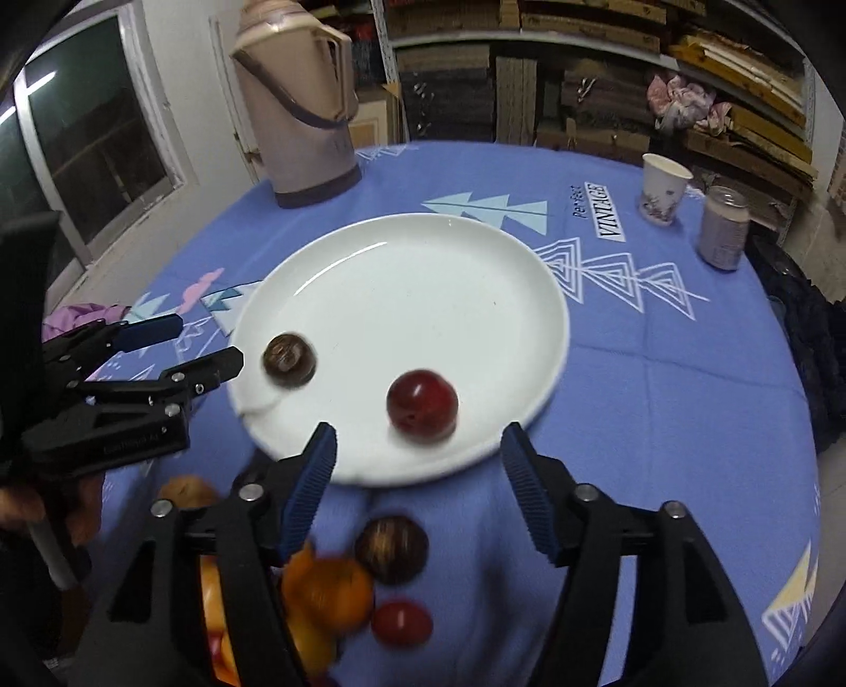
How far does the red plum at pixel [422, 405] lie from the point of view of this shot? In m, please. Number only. 0.167
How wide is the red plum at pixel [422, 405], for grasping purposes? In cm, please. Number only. 3.8
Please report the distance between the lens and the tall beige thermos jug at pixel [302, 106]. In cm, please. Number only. 32.6
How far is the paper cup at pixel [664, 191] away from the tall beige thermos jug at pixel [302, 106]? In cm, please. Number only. 48.2
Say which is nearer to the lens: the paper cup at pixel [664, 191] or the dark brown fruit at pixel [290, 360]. dark brown fruit
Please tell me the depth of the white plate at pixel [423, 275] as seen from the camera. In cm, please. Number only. 28.8
